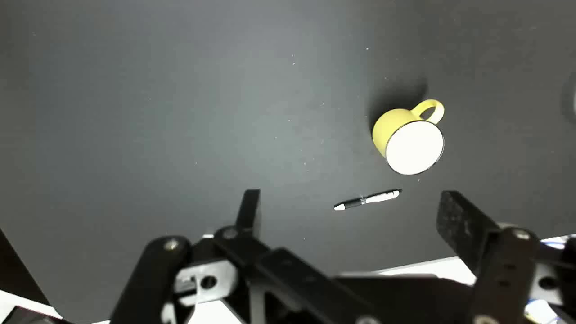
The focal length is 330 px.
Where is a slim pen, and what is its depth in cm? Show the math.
Pixel: (369, 199)
Edge pixels: (333, 208), (401, 192)
Size in the image = √((401 - 333)² + (208 - 192)²) = 70 px
Actual size ≈ 14.0 cm
Distance from the camera = focal length · actual size / size in the image = 330 · 14.0 / 70 = 66.0 cm
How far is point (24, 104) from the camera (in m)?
0.53
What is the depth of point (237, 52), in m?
0.52
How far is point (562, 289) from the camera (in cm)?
11.1
